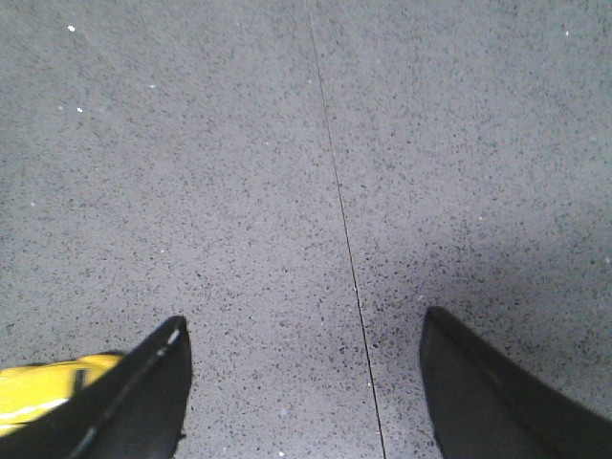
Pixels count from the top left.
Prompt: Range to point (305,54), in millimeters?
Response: 420

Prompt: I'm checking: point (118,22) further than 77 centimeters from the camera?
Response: no

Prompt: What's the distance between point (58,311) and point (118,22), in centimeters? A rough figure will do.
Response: 29

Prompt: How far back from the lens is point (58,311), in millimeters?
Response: 383

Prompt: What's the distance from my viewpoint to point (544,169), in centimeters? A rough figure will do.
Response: 34

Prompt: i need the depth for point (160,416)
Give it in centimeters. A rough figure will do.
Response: 9

